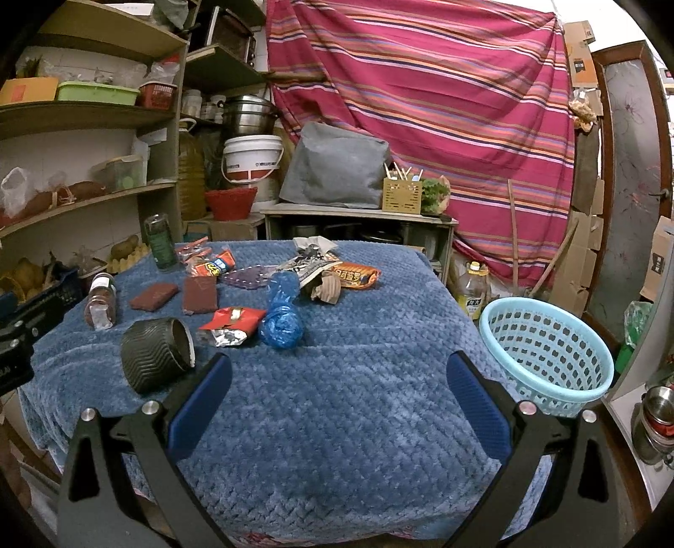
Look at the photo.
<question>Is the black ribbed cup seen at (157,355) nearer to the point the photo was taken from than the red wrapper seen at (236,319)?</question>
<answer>Yes</answer>
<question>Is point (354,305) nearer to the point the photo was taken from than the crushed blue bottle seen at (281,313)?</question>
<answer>No</answer>
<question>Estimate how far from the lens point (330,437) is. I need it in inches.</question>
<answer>About 6.8 inches</answer>
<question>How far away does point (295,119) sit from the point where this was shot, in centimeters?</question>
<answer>About 119.1 centimeters</answer>
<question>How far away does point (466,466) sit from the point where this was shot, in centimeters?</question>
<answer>About 13.9 centimeters</answer>
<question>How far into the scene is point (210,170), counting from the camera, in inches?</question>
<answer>About 44.5 inches</answer>
